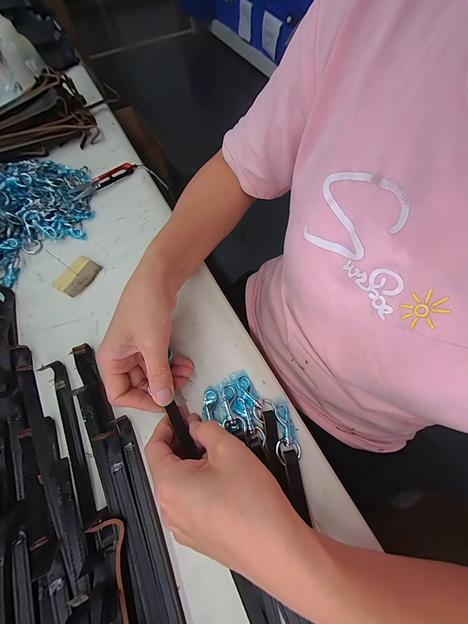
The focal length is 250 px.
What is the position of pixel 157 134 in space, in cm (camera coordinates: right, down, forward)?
(-34.5, -80.2, 114.7)

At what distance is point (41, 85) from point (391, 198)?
59.2 cm

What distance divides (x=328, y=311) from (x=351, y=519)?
0.178 metres

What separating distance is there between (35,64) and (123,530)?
0.702 m

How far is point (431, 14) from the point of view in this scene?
14.9 cm

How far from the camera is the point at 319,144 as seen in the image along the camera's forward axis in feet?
0.751

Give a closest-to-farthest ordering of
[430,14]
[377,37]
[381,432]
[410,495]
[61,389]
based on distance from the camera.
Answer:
[430,14]
[377,37]
[61,389]
[381,432]
[410,495]

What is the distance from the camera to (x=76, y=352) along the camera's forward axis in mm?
261

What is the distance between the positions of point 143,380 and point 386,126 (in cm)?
29.4

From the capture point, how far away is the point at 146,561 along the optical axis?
205 millimetres

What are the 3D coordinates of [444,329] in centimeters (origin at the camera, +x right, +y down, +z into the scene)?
(15.0, 1.2, 18.1)

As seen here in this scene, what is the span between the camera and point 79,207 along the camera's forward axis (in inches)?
14.96

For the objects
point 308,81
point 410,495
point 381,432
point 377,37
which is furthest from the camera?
point 410,495

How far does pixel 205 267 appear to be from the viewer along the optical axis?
317mm

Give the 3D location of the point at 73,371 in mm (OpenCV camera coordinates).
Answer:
(-178, 66, 282)

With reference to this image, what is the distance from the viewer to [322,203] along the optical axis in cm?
23.0

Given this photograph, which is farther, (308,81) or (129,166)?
(129,166)

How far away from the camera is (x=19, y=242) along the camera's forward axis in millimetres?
357

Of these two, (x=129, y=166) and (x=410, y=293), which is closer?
(x=410, y=293)

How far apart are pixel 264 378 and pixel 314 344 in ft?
0.265

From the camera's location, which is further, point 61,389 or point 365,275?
point 61,389

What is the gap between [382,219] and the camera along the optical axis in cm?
19.9

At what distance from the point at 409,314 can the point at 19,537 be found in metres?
0.367
